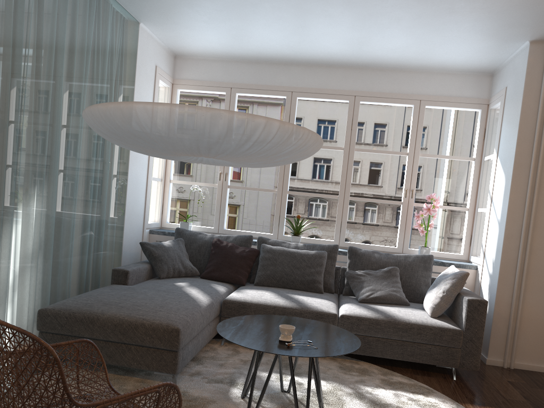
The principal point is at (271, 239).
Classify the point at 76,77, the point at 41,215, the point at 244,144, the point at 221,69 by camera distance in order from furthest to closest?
the point at 221,69 > the point at 76,77 > the point at 41,215 > the point at 244,144

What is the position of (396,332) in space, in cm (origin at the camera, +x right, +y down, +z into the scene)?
(97, 73, 366)

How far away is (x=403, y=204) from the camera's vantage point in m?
5.08

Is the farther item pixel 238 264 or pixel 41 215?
pixel 238 264

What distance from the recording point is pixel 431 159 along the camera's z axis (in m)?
55.1

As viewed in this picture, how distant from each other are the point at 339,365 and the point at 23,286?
236 cm

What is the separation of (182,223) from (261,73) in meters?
1.88

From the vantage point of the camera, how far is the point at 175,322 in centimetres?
298

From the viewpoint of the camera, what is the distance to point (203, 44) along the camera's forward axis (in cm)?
487

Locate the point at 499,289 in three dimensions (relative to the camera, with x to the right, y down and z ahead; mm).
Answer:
(1984, 435, 4094)

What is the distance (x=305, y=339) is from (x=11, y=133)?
218cm

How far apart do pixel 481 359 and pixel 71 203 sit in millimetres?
3764

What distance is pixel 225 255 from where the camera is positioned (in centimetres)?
456

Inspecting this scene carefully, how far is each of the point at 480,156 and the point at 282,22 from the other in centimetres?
249

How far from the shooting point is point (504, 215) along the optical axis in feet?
13.4

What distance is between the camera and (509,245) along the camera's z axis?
4064 millimetres

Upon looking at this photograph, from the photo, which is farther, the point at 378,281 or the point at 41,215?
the point at 378,281

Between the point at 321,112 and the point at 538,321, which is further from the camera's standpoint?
the point at 321,112

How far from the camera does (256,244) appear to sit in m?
5.02

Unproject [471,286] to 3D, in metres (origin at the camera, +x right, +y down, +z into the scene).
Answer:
(2.01, 0.47, 4.73)

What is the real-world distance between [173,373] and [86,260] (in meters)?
1.52

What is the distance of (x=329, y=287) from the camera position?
4509 millimetres

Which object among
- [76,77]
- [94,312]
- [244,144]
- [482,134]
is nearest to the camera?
[244,144]
